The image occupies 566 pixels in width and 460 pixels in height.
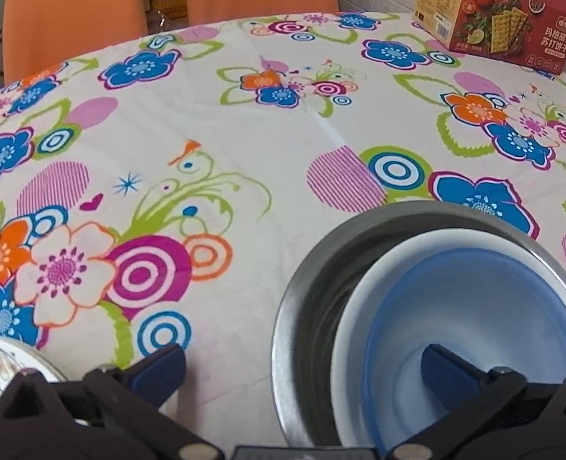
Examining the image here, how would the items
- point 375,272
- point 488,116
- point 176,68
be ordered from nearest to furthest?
point 375,272, point 488,116, point 176,68

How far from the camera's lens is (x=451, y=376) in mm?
108

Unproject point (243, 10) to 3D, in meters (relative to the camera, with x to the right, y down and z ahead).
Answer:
(-0.104, -0.539, 0.773)

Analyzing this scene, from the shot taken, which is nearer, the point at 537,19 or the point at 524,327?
the point at 524,327

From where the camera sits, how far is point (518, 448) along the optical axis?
0.05 metres

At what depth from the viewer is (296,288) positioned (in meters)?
0.13

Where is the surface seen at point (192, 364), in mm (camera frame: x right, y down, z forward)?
(-43, 61, 158)

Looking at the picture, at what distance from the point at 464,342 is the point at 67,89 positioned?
41.9cm

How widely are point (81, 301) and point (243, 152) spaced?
145 millimetres

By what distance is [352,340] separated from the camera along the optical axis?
0.11 meters

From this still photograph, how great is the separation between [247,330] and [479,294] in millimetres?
109

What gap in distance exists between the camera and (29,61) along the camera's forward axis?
25.24 inches

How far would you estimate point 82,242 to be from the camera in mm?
200

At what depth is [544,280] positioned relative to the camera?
0.415 ft

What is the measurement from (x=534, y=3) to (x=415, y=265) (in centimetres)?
48.3

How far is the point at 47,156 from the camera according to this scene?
25.4 cm

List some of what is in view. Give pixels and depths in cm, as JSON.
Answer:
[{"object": "steel bowl", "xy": [296, 325], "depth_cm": 12.4}, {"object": "blue bowl", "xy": [492, 304], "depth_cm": 14.0}]
